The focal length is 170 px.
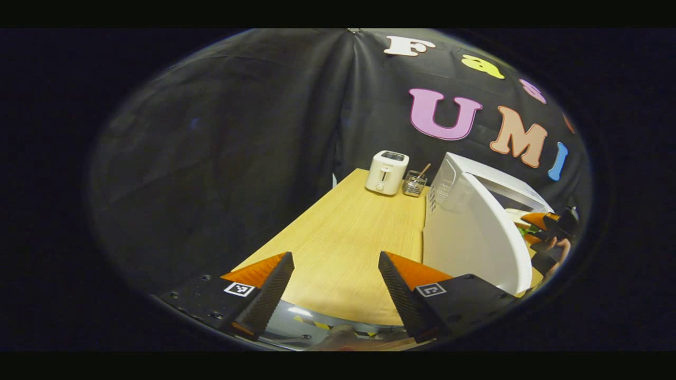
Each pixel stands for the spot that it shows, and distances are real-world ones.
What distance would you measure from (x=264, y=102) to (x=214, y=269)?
604mm

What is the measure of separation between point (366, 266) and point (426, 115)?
2.203ft

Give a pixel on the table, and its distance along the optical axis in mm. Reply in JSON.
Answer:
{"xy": [348, 248], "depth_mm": 367}

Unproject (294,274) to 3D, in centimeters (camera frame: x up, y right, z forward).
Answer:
(-18.1, -8.5, 28.6)

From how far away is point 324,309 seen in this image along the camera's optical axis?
0.746 ft

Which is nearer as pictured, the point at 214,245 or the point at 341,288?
the point at 341,288

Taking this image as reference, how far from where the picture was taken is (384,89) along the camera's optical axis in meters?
0.59

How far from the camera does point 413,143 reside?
25.76 inches

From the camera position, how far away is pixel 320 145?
668 millimetres

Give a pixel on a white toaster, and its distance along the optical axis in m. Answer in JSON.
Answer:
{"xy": [386, 172], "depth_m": 0.544}

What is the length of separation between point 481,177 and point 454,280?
1.079 feet

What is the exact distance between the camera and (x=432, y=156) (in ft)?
2.10

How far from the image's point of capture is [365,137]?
2.371ft

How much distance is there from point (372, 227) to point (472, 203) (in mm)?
273

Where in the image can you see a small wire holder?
(414, 184)

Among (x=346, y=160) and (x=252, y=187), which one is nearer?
(x=252, y=187)

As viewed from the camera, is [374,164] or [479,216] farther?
[374,164]

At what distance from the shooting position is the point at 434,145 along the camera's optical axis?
0.61 metres

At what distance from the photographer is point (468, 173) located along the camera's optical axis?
0.929 feet

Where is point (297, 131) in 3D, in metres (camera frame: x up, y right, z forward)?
(0.230, -0.134, 0.508)
